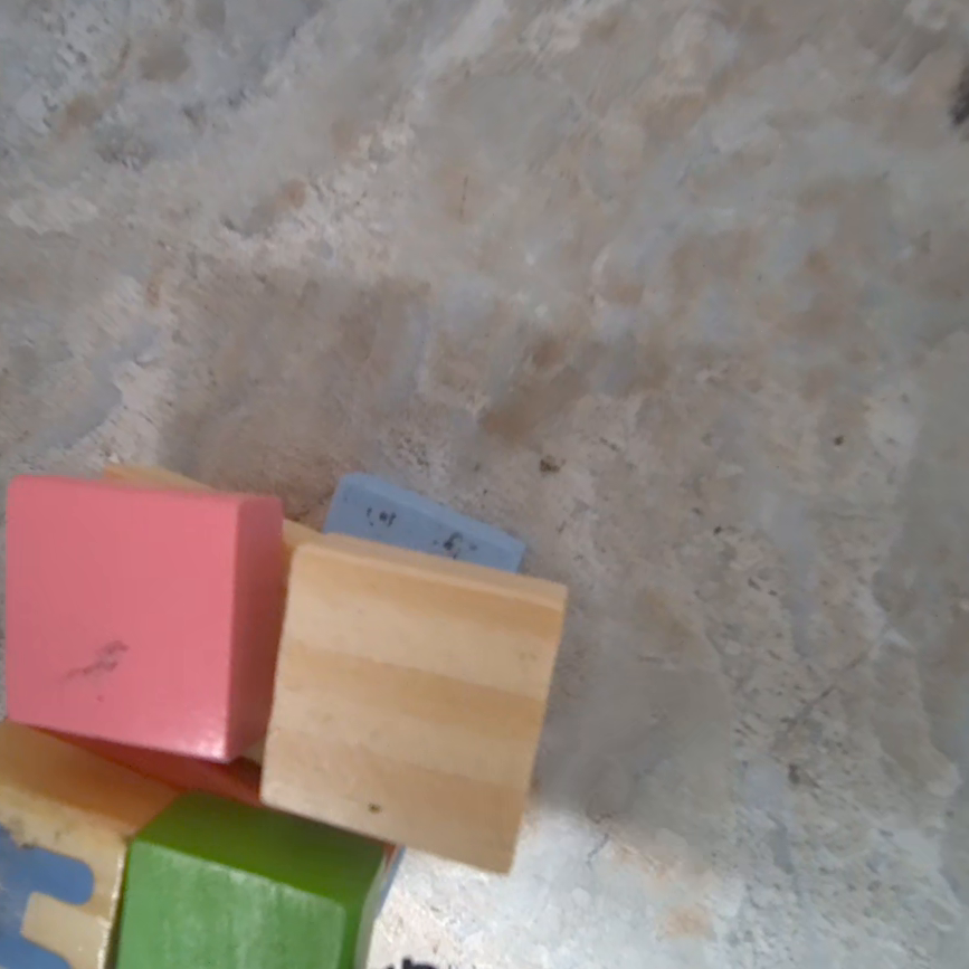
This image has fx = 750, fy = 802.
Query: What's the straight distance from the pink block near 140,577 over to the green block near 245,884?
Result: 0.036 m
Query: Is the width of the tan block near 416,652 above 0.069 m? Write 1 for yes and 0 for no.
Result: 0
